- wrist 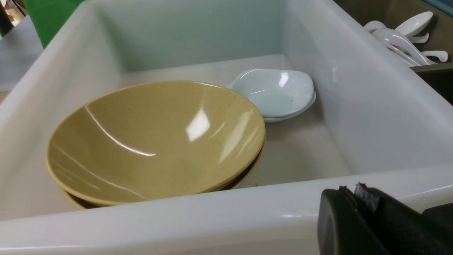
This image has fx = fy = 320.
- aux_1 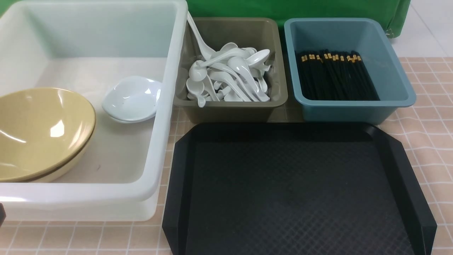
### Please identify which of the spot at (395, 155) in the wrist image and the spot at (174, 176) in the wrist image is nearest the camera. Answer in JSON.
{"result": "spot at (395, 155) in the wrist image"}

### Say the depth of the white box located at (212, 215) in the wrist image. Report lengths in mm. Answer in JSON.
{"result_mm": 199}

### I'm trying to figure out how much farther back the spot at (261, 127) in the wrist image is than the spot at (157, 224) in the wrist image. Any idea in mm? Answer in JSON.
{"result_mm": 134}

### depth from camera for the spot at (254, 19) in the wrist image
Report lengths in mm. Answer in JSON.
{"result_mm": 613}

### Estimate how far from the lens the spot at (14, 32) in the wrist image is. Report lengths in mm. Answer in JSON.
{"result_mm": 876}

